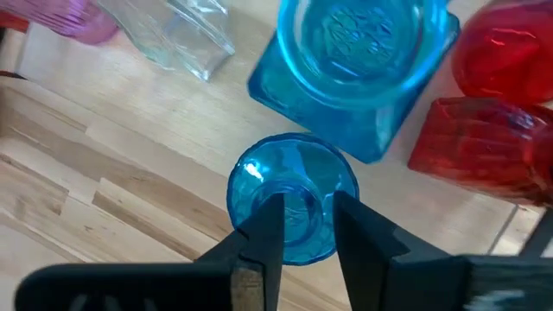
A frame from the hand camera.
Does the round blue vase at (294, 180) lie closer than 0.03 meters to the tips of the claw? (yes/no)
yes
